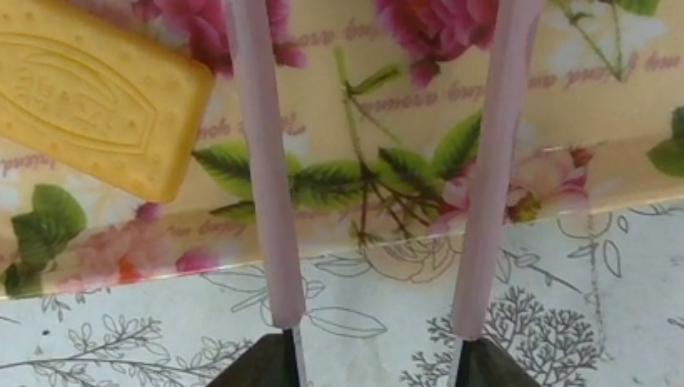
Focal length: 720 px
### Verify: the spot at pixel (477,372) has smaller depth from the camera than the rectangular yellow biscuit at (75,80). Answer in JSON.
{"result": true}

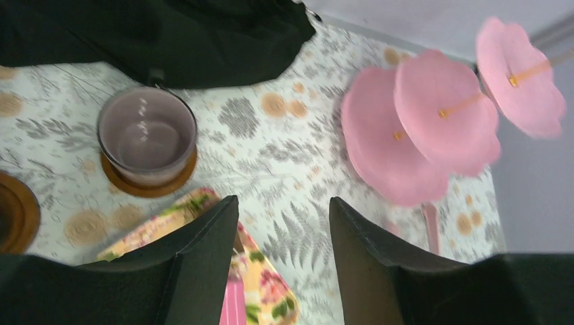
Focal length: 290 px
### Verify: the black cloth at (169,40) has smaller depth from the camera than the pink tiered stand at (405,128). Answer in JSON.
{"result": true}

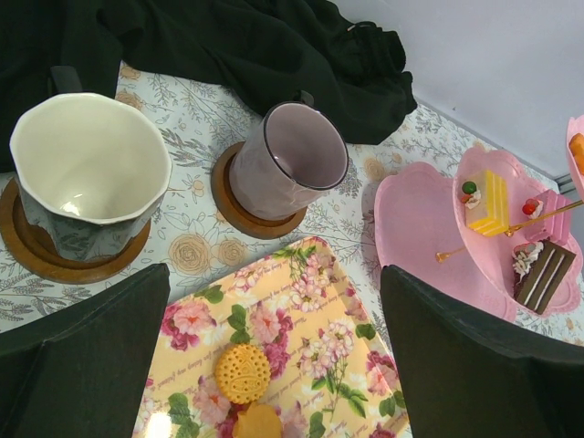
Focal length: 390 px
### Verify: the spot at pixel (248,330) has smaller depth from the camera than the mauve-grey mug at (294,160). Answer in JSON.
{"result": true}

